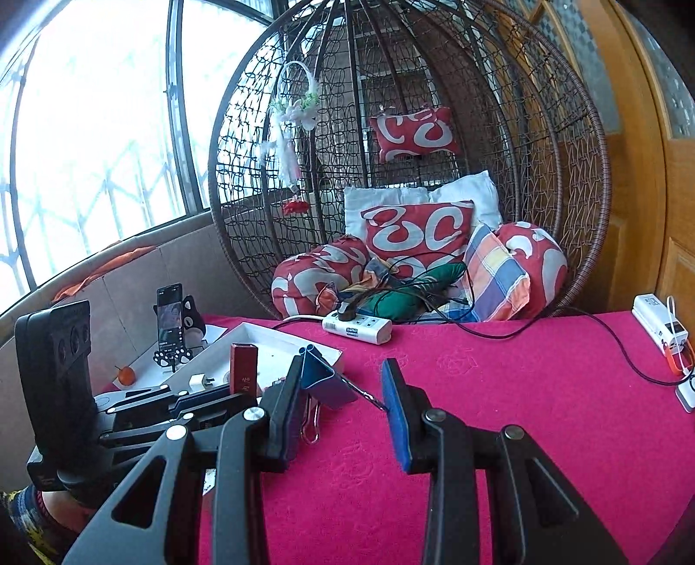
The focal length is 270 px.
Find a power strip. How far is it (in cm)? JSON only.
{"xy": [365, 328], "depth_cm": 46.5}
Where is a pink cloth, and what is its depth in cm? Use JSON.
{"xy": [515, 377], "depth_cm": 31.0}
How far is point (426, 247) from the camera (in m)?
0.819
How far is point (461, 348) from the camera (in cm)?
40.1
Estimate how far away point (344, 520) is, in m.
0.198
